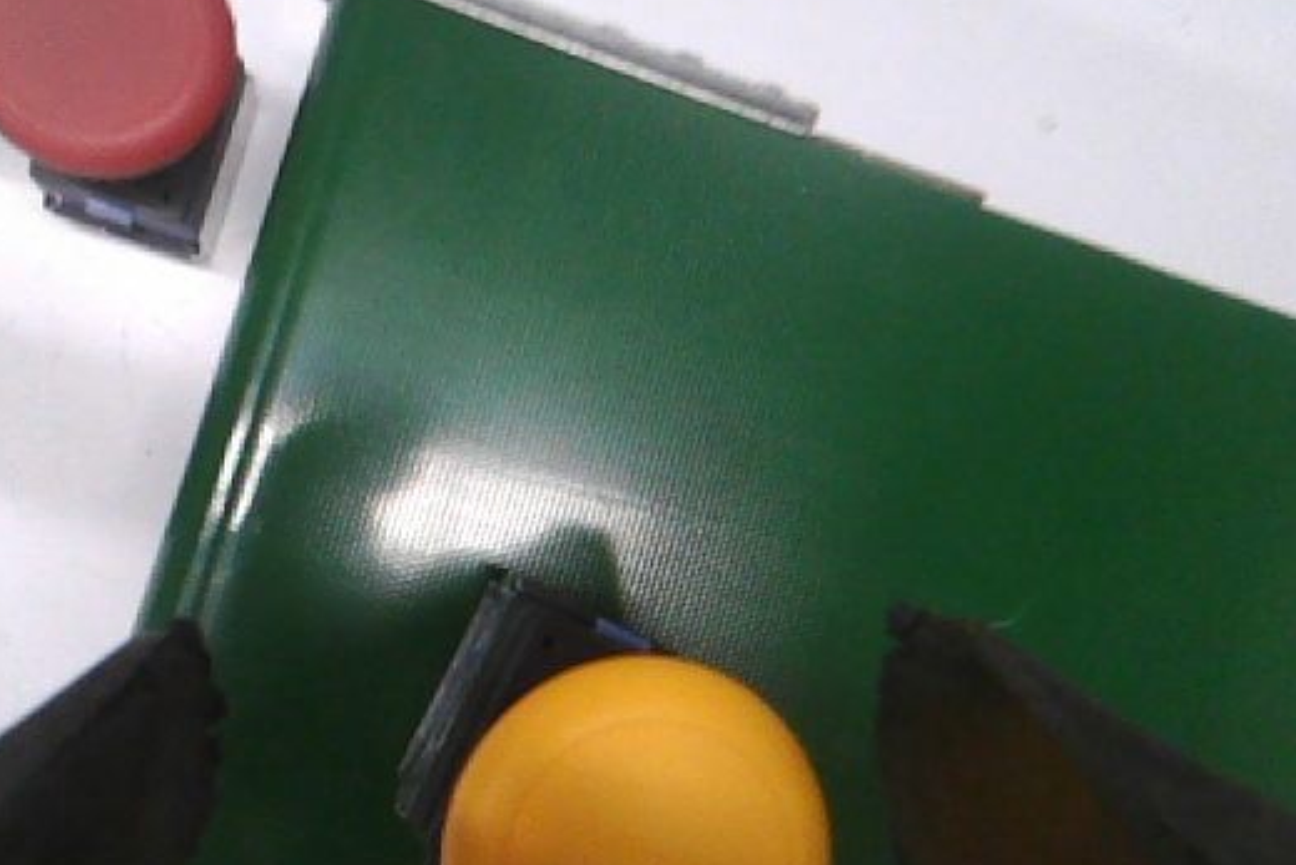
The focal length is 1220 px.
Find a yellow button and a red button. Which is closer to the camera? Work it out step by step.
Yellow button: pixel (639, 828), depth ≈ 12.6 cm
Red button: pixel (98, 48), depth ≈ 17.5 cm
Comparison: 12.6 < 17.5
Answer: yellow button
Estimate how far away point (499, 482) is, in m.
0.191
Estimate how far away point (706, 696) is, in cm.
13.0
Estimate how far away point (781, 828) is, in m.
0.128
